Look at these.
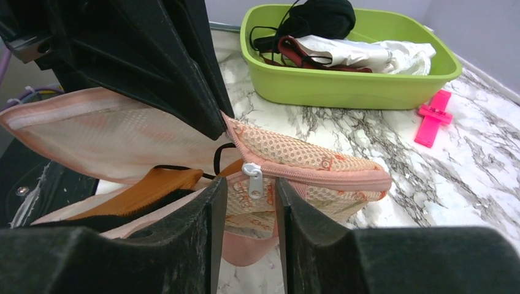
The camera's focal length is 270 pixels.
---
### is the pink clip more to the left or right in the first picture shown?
right

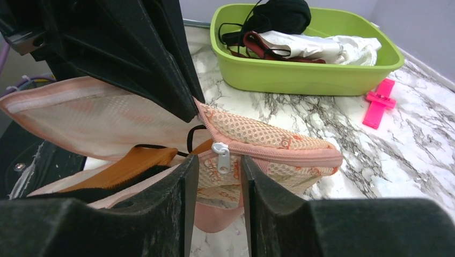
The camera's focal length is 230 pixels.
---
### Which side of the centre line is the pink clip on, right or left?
right

